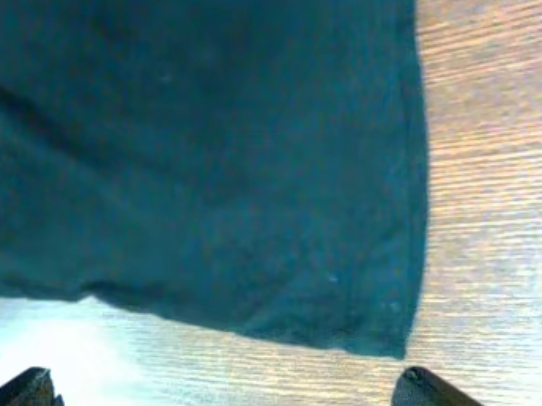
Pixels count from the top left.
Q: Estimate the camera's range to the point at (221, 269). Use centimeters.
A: 26.3 centimeters.
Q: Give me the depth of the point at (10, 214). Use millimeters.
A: 311 millimeters.
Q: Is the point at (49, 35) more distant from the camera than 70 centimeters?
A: No.
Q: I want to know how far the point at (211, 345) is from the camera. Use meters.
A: 0.272 meters.
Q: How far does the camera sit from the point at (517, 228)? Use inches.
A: 8.5 inches.
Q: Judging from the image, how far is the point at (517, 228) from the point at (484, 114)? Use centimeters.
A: 4.8 centimeters.
